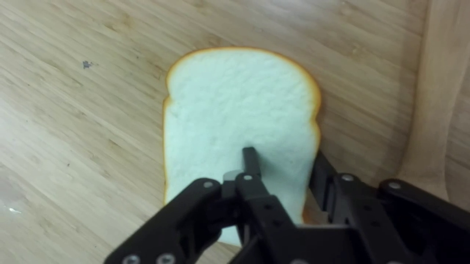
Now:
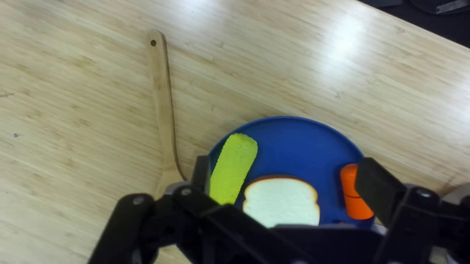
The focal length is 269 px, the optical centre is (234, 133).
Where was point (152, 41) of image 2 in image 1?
out of view
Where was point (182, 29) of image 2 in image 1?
out of view
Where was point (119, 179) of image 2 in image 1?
hidden
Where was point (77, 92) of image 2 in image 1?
out of view
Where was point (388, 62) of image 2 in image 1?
out of view
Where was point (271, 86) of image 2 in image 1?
out of view
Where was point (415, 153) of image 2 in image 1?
out of view
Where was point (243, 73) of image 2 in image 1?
out of view
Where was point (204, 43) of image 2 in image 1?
out of view
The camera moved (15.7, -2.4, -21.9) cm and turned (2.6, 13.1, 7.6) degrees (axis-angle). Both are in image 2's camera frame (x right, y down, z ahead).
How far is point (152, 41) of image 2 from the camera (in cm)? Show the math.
Match in image 1: out of view, so can't triangulate
Estimated depth ≈ 34.8 cm
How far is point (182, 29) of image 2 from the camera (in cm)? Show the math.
Match in image 1: out of view, so can't triangulate
Estimated depth ≈ 34.0 cm
